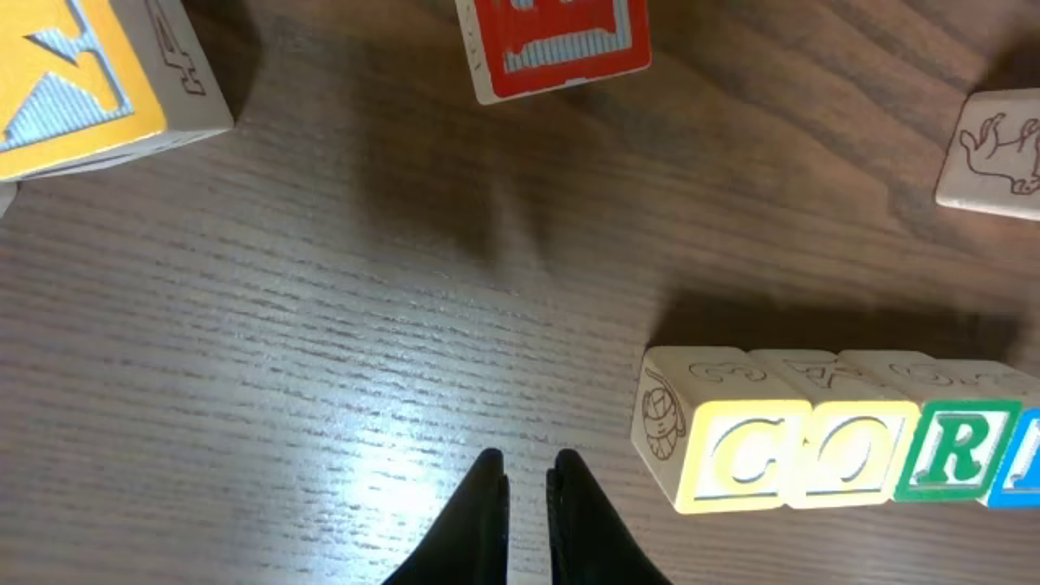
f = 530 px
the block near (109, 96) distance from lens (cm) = 7.9
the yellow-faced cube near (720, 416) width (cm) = 4.2
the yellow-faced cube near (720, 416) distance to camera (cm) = 11.8
